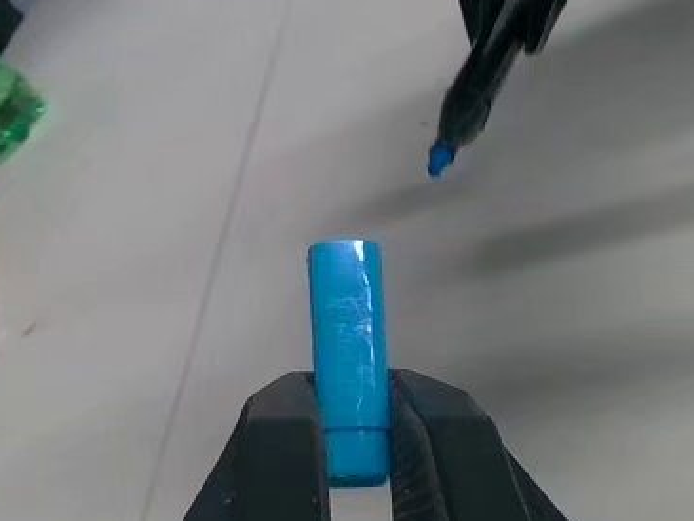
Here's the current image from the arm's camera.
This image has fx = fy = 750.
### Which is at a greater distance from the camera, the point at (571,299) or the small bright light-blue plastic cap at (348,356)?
My answer is the point at (571,299).

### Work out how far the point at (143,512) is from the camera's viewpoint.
248 mm from the camera.

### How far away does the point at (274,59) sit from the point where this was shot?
Roughly 403 mm from the viewpoint.

